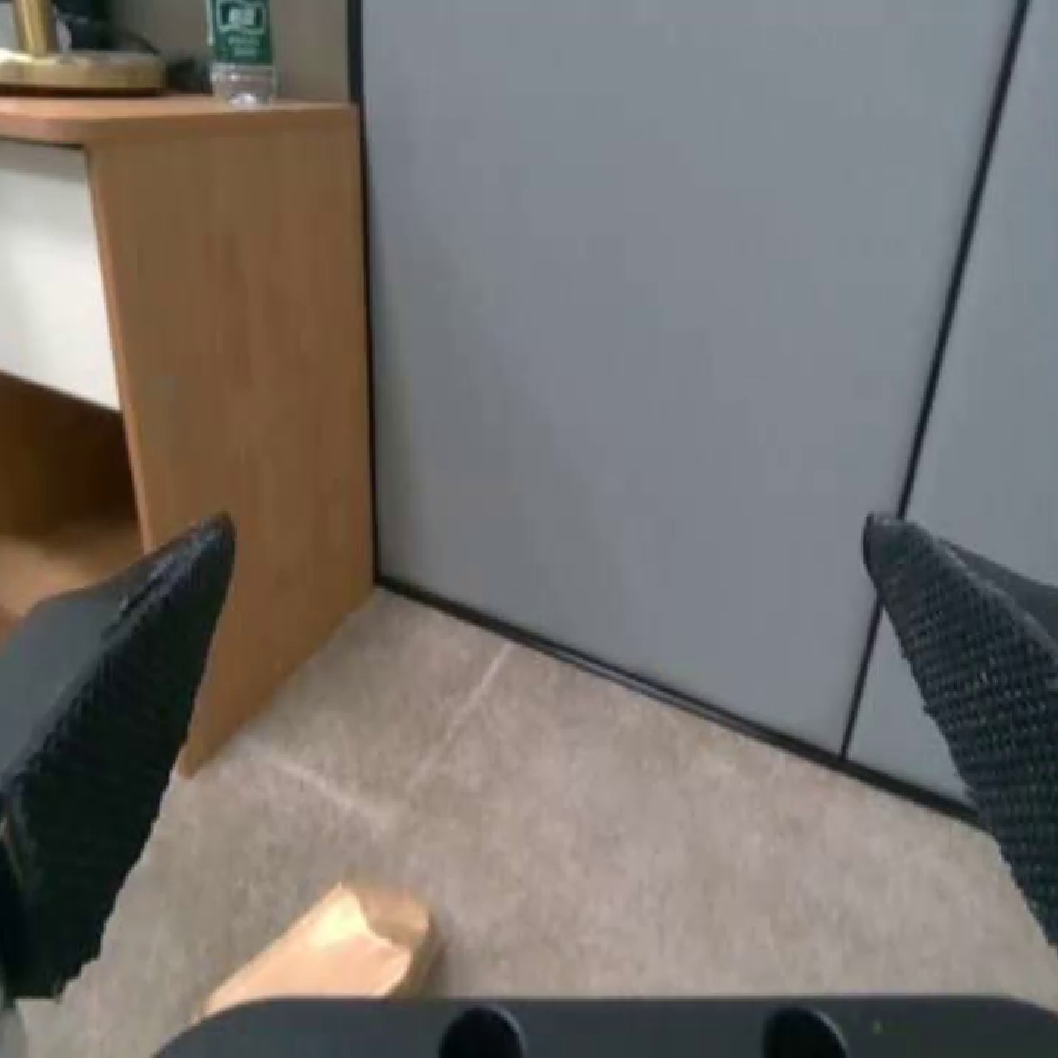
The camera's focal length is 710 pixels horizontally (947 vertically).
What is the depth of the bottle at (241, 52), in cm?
63.9
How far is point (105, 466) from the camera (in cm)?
95.1
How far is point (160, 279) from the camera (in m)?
0.558
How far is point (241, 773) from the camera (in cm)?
68.9
